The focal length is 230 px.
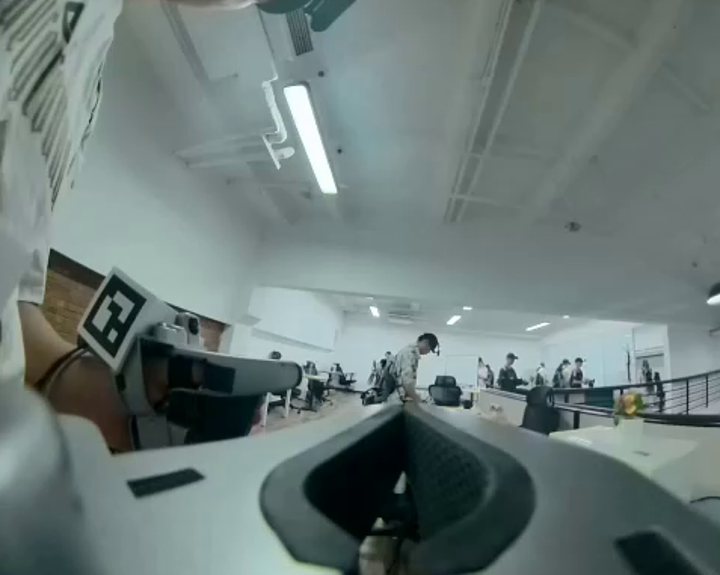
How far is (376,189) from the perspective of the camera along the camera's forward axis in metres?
2.960

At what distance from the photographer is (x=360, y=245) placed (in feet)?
11.169

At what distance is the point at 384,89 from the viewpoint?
1.671m

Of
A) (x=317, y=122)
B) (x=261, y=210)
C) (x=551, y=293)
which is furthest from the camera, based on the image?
(x=261, y=210)

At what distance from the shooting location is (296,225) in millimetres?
3706

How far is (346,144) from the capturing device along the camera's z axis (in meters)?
2.349

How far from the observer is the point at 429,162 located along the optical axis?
2347mm

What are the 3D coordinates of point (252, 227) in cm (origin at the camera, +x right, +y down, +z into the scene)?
(-167.9, -92.4, 343.6)

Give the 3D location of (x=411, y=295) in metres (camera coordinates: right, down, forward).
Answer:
(0.700, 0.104, 3.059)

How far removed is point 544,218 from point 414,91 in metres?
2.668

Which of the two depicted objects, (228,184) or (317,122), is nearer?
(317,122)

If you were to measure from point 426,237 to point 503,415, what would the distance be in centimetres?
254.2

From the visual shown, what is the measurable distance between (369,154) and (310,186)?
0.806m

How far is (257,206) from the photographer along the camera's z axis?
3363mm

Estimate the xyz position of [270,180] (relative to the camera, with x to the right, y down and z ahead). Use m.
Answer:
(-1.189, -1.374, 2.806)

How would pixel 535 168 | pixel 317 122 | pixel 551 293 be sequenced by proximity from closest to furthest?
pixel 317 122
pixel 535 168
pixel 551 293

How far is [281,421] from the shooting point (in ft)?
11.247

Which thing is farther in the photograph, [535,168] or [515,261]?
[515,261]

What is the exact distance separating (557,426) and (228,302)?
12.468ft

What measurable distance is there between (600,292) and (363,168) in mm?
4069

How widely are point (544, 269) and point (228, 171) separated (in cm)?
461.6

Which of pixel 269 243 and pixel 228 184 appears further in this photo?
pixel 269 243

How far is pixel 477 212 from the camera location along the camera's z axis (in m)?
3.002
